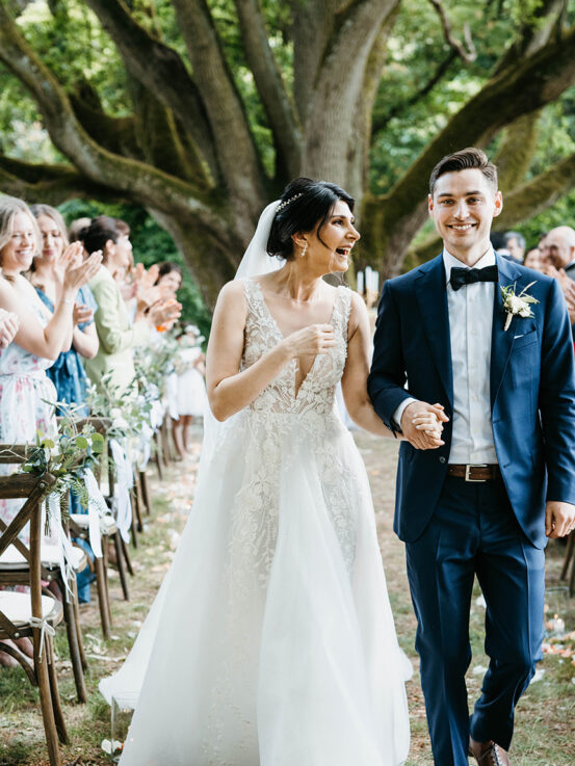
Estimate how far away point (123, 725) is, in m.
4.398
